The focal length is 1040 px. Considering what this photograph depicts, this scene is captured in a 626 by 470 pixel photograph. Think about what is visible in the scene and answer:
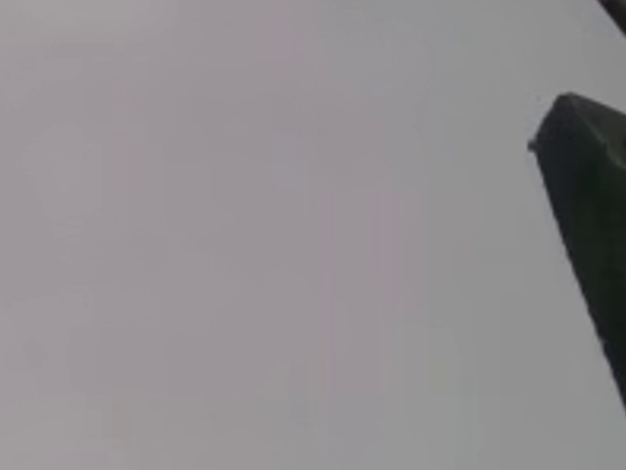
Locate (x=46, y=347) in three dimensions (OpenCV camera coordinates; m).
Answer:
(-0.080, 0.034, 0.305)

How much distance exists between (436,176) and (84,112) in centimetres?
13.4

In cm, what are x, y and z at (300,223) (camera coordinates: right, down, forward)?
(-0.6, -0.4, 36.9)

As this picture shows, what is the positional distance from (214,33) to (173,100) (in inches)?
2.13

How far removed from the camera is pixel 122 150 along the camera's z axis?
0.376m

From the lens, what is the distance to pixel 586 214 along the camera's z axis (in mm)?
119

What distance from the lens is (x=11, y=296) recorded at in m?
0.314

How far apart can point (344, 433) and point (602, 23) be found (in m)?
0.284

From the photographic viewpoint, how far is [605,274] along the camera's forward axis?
116 mm

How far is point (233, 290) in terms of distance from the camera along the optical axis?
33.9cm

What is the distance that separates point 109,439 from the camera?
0.288 meters

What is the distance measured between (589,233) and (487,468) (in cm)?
20.7

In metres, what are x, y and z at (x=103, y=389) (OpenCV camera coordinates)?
(-0.061, 0.045, 0.299)

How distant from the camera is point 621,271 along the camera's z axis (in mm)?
112

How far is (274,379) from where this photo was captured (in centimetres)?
31.8

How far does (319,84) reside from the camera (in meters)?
0.433
